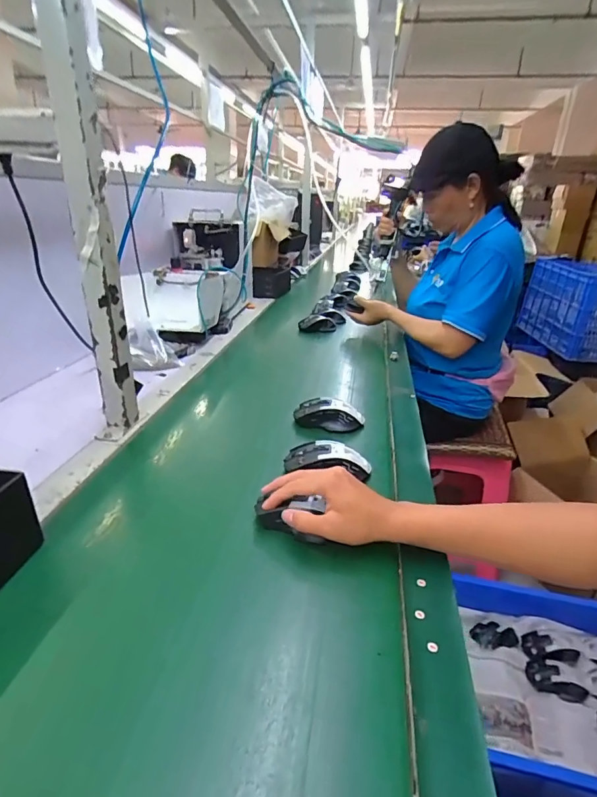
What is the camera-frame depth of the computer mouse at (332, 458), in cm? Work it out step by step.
Opposite edges: (284, 458), (371, 468)
True span across the view ≈ 12.1 cm
Span in pixels = √((371 − 284)² + (468 − 458)²) = 88 px
Focal length ≈ 440 px
Depth = focal length × true span ÷ span in pixels = 440 × 12.1 ÷ 88 = 60.5 cm
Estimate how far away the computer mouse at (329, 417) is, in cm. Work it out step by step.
Opposite edges: (294, 409), (365, 422)
True span across the view ≈ 12.0 cm
Span in pixels = √((365 − 294)² + (422 − 409)²) = 72 px
Depth = focal length × true span ÷ span in pixels = 440 × 12.0 ÷ 72 = 73.3 cm
